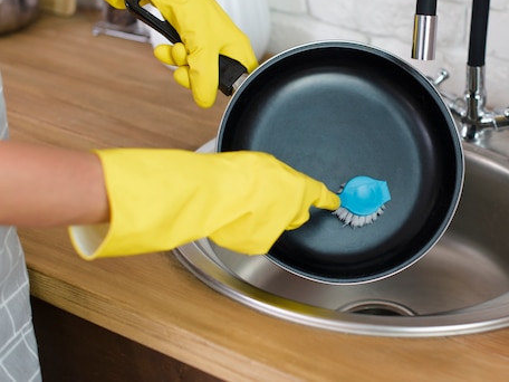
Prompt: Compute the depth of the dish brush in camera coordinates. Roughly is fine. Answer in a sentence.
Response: Along the camera's viewing axis, the dish brush is 4ft out.

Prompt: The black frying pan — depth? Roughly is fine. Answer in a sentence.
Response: The distance between the camera and the black frying pan comes out to 5ft.

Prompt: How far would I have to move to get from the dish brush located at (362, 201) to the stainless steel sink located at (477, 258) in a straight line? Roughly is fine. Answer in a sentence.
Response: The distance of the dish brush located at (362, 201) from the stainless steel sink located at (477, 258) is about 1ft.

